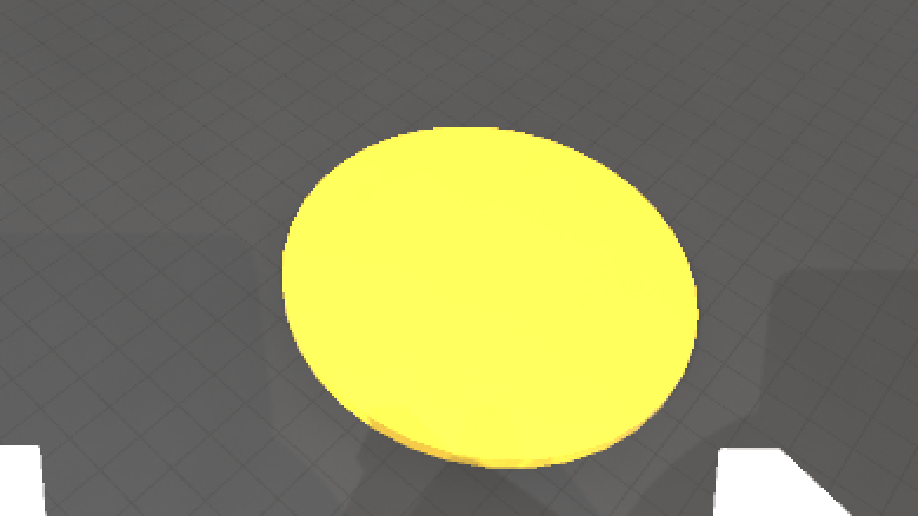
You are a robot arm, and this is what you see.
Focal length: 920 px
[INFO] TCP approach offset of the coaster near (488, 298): 4.5 inches.
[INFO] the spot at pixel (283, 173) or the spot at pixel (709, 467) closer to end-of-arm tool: The spot at pixel (709, 467).
